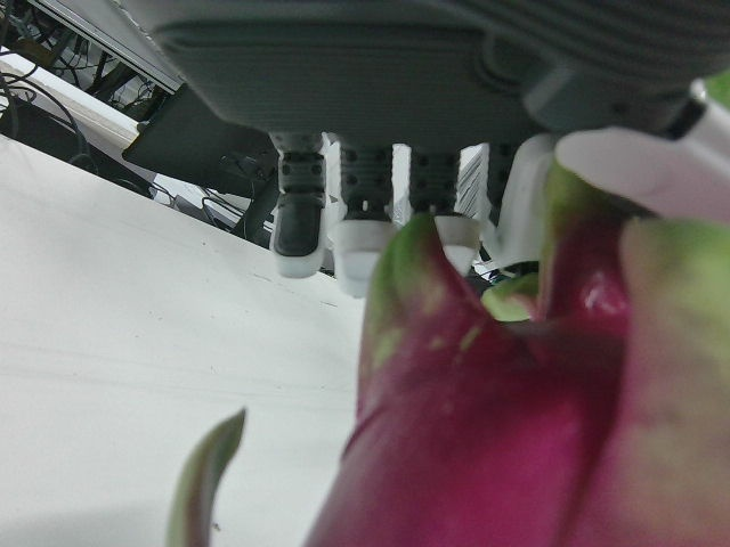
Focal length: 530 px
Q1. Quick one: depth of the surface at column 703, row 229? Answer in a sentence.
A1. In camera coordinates, the surface at column 703, row 229 has a depth of 8.4 centimeters.

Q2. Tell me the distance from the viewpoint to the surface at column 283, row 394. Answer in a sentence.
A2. Looking through the camera, the surface at column 283, row 394 is about 57.6 centimeters away.

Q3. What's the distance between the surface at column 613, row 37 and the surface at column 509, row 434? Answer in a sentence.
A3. A straight line from the surface at column 613, row 37 to the surface at column 509, row 434 would be 5.7 centimeters long.

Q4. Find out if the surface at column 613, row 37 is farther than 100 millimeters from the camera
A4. No.

